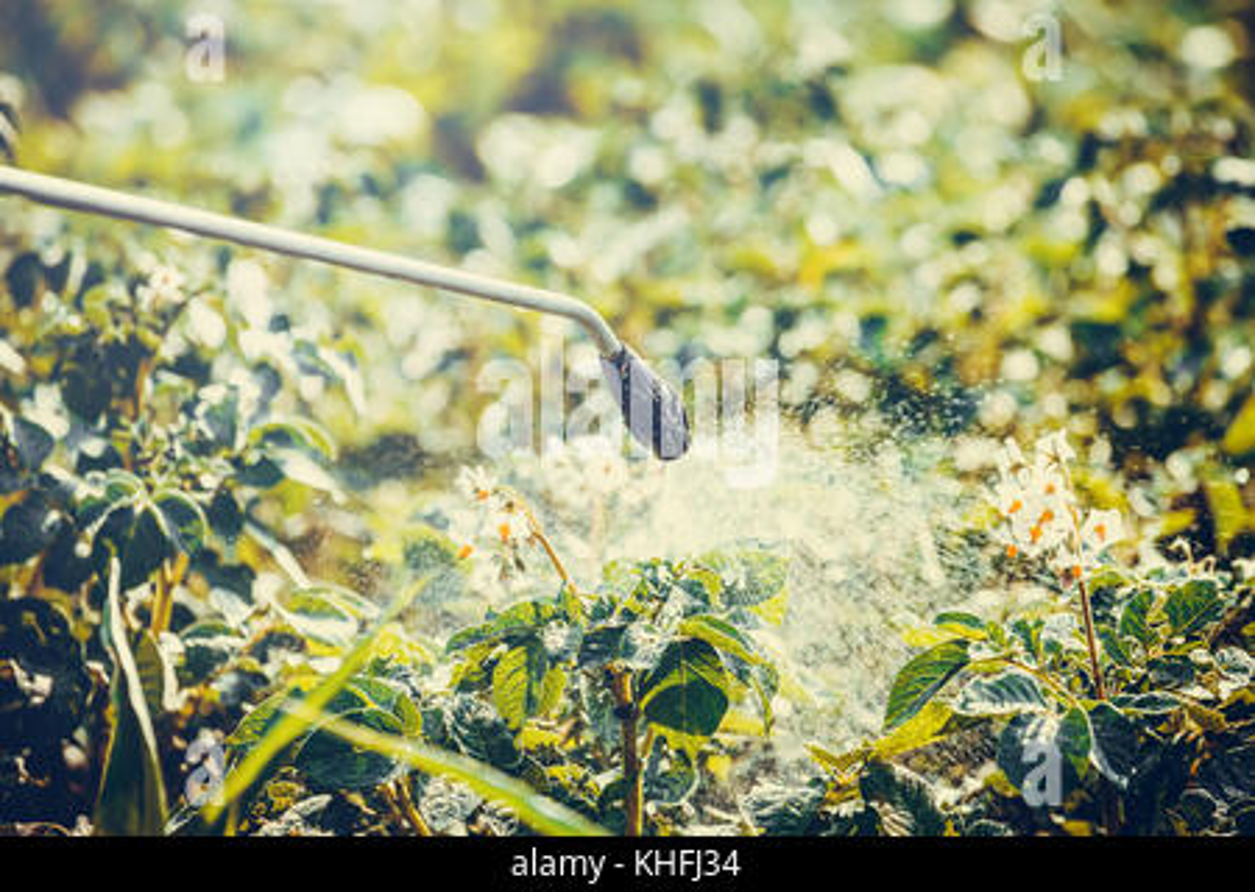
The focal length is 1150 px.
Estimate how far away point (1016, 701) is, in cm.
47.5
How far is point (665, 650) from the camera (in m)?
0.479
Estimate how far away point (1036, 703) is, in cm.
47.4
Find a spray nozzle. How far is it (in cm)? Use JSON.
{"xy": [648, 405], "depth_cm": 56.2}
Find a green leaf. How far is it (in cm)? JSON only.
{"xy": [472, 779], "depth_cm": 41.2}
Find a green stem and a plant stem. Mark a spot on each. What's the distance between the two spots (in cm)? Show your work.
Green stem: at (628, 751), depth ≈ 52.0 cm
Plant stem: at (1083, 586), depth ≈ 51.0 cm
Gap in the image plane ≈ 21.5 cm
Depth gap = 52.0 − 51.0 = 1.0 cm
Distance = √(gap in the image plane² + depth gap²) = √(21.5² + 1.0²) = 21.5 cm
